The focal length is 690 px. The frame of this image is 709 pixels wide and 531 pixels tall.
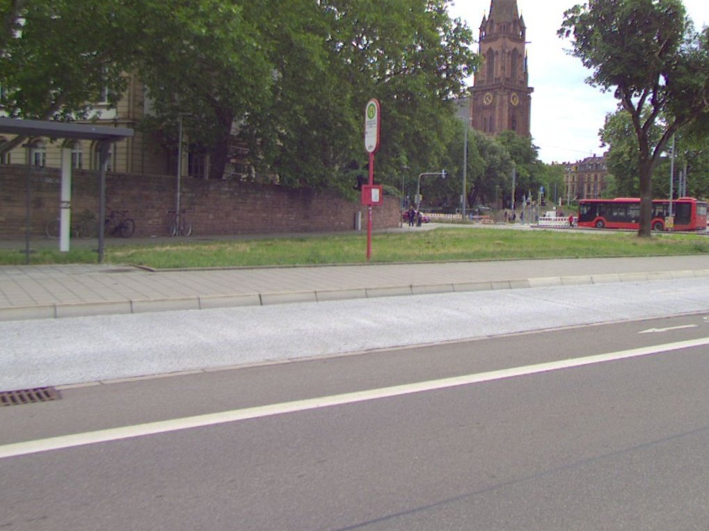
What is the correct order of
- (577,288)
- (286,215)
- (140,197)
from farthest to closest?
(286,215) > (140,197) > (577,288)

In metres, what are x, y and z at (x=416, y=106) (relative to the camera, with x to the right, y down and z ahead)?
(3.29, -8.21, 36.60)

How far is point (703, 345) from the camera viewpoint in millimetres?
8572

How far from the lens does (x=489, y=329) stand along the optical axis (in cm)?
951

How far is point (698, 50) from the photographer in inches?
1068

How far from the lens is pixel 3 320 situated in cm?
875

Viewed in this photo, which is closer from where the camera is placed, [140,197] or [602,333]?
[602,333]

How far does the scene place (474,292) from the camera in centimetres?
1282

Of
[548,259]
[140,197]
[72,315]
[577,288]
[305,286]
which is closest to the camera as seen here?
[72,315]

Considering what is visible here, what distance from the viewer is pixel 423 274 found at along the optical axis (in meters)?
13.9

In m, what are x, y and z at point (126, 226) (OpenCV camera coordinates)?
(-8.16, -1.34, 24.64)

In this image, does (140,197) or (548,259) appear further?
(140,197)

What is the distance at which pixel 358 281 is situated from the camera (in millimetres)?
12492

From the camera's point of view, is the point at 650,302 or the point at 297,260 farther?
the point at 297,260

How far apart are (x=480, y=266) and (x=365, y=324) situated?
685 centimetres

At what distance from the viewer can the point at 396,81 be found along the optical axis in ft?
147

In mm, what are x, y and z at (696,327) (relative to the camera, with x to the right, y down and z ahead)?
(4854, 842, 9939)

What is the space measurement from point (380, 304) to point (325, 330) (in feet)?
7.46

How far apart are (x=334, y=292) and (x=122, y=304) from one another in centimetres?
348

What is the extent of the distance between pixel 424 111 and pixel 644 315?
28837 millimetres

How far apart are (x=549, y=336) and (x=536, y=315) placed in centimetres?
167

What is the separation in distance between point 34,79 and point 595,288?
702 inches

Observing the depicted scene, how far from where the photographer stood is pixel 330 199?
38818 mm
